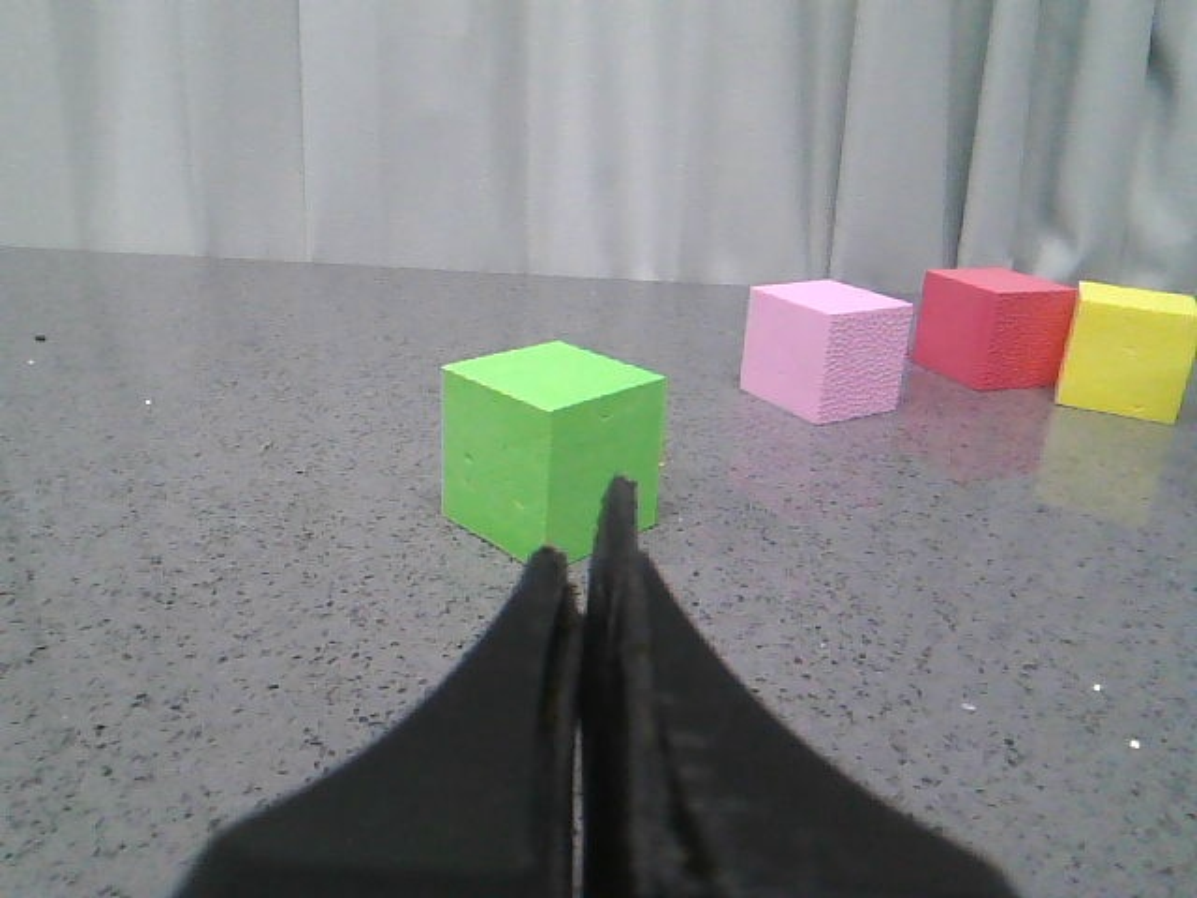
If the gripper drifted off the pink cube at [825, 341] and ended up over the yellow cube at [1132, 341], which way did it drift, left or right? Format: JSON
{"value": "right"}
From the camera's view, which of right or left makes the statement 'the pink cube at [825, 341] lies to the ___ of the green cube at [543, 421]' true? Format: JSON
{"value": "right"}
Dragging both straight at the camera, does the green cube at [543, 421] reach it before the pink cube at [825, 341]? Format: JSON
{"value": "yes"}
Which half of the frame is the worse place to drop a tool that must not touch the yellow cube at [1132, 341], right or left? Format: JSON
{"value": "right"}
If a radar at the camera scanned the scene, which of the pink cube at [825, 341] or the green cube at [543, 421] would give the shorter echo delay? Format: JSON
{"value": "the green cube"}
